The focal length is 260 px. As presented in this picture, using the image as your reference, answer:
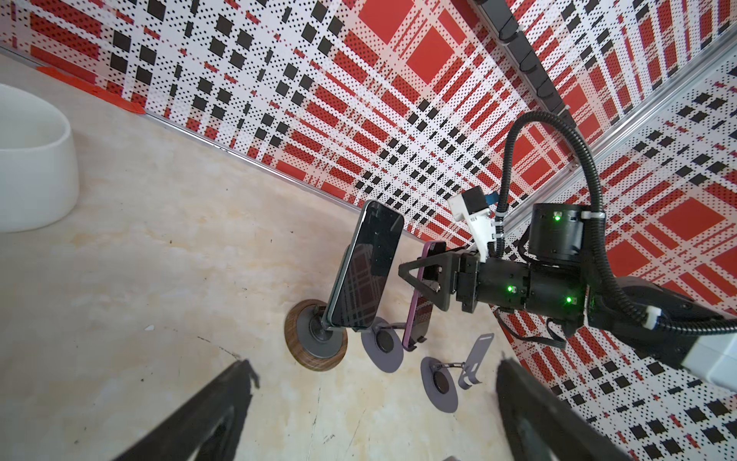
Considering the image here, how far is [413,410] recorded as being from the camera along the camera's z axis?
38.0 centimetres

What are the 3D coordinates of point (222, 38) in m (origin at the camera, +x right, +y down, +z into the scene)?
(-0.240, -0.283, 0.413)

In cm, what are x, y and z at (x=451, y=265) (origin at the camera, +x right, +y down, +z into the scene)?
(9.3, 4.1, 30.2)

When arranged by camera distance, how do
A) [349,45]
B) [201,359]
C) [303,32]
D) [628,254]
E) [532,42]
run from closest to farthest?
[201,359] → [303,32] → [349,45] → [532,42] → [628,254]

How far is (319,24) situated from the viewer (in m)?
0.43

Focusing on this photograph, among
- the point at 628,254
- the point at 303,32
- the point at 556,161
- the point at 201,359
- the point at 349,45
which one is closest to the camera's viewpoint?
the point at 201,359

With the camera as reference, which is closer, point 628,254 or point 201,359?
point 201,359

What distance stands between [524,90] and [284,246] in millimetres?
606

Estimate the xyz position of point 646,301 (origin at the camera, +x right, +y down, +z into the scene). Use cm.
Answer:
(25.8, 6.5, 24.2)

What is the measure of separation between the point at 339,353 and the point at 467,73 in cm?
54.9

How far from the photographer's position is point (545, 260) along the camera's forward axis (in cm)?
29.3

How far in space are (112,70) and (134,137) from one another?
0.448ft

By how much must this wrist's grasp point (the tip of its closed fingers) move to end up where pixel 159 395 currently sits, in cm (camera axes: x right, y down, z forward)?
(-18.3, 8.5, 12.7)

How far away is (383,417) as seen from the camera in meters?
0.34

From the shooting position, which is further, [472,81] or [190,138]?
[472,81]

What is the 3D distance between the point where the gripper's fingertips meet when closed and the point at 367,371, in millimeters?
311

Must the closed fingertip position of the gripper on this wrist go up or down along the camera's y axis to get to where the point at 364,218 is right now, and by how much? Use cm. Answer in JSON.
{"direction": "up", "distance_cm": 6.1}

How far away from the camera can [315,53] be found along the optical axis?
0.46 m

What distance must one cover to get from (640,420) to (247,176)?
0.94 metres

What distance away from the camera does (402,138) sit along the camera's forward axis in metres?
0.61

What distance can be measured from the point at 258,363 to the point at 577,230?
36.9 centimetres

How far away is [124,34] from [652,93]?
1126 mm

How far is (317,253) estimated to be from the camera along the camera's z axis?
46.1 cm

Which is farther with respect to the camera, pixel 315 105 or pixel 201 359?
pixel 315 105

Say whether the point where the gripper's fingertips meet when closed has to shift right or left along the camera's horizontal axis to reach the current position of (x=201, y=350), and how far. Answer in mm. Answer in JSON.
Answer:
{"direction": "left", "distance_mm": 173}

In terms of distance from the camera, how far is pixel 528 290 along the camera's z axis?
0.30 m

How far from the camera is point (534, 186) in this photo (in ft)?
2.65
